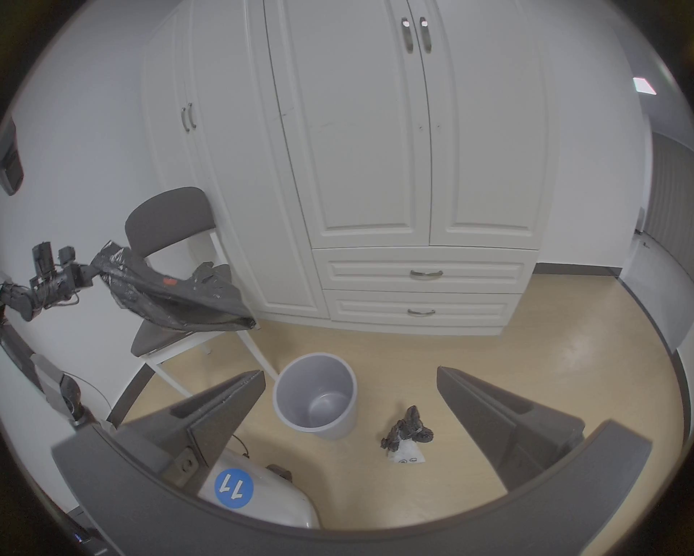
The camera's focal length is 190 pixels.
Question: Let me know the depth of the surface at <367, 142>.
a. 0.12 meters
b. 0.43 meters
c. 0.80 meters
d. 0.23 meters
Answer: b. 0.43 meters

Question: Please report the distance between the lens and the surface at <376, 366>.
a. 1.02 meters
b. 0.36 meters
c. 0.72 meters
d. 0.51 meters
Answer: c. 0.72 meters

Question: Please compute the straight-line distance between the surface at <177, 256> and the surface at <252, 350>.
a. 1.07 meters
b. 0.74 meters
c. 1.56 meters
d. 0.51 meters
Answer: b. 0.74 meters

Question: How far away from the viewer does the surface at <420, 392> sit?
a. 0.94 meters
b. 1.48 meters
c. 0.59 meters
Answer: c. 0.59 meters

Question: Quick one: the surface at <177, 256> or the surface at <274, 399>, which is farther out from the camera?
a. the surface at <274, 399>
b. the surface at <177, 256>
Answer: b. the surface at <177, 256>

